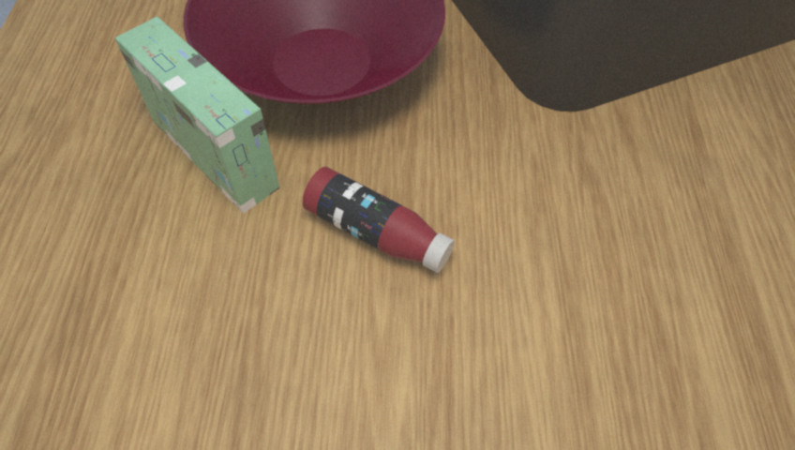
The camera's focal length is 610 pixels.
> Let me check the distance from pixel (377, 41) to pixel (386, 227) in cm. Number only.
24.7
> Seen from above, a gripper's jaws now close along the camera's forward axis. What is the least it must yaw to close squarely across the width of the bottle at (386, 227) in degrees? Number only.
32
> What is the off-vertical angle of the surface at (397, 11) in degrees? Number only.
48
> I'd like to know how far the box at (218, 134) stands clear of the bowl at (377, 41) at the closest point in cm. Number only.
0.7
